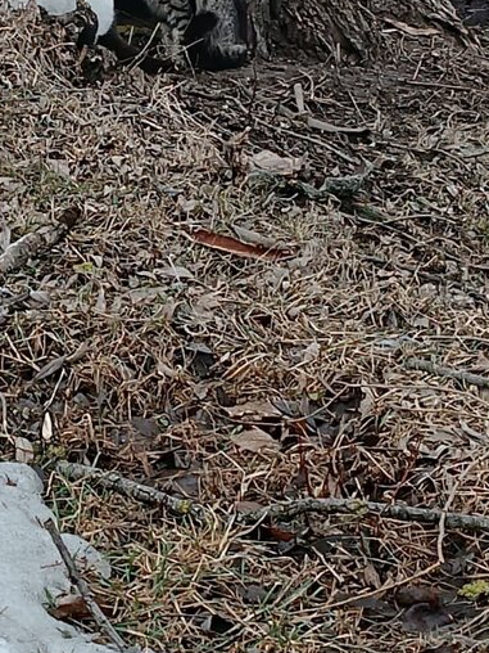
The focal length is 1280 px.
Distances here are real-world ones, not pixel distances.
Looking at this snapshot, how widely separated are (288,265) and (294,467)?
0.69 m

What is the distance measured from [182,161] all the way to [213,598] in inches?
57.1

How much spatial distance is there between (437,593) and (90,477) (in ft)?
2.12

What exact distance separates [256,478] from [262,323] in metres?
0.47

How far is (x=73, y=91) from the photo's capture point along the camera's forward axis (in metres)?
3.52

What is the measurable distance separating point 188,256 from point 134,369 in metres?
0.45

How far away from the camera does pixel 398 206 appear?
3550mm

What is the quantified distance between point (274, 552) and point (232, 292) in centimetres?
73

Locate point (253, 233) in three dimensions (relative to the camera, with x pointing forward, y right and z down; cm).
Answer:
(313, 2, -23)

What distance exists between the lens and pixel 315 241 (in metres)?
3.16

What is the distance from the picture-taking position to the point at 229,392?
264 centimetres

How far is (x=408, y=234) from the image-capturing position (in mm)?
3422

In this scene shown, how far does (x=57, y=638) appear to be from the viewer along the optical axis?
205 cm

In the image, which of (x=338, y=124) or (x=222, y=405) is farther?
(x=338, y=124)

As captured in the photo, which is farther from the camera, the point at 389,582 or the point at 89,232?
the point at 89,232

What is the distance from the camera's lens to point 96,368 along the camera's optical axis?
8.62ft

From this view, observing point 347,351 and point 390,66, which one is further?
point 390,66

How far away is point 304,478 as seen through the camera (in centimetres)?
248

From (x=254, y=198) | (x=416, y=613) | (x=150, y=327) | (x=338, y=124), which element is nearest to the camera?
(x=416, y=613)

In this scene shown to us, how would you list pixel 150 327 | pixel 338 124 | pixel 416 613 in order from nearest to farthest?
1. pixel 416 613
2. pixel 150 327
3. pixel 338 124

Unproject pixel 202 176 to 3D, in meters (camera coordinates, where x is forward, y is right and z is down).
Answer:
(3.34, -0.11, -0.39)

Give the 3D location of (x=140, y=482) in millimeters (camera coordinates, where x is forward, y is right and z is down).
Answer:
(2450, -198, 293)

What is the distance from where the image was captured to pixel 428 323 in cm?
296
